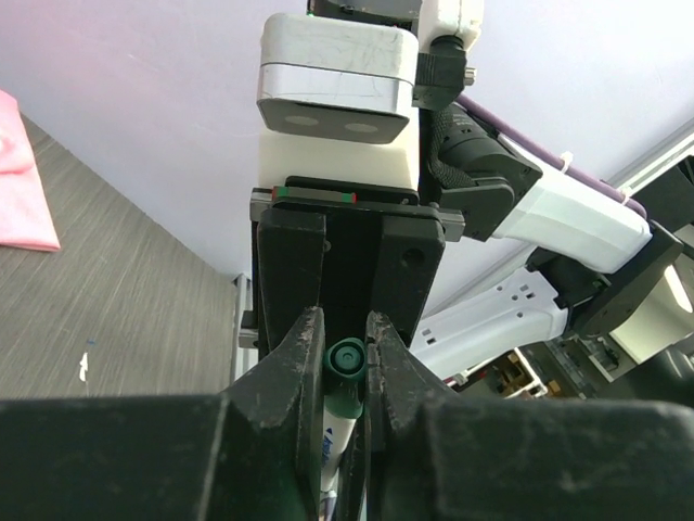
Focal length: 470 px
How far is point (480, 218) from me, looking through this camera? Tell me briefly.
It's about 10.4 inches away.
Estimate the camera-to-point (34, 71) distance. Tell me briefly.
I'd say 20.8 inches.
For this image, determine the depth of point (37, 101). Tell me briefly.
21.4 inches, roughly.
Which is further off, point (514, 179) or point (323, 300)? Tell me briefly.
Point (514, 179) is further away.
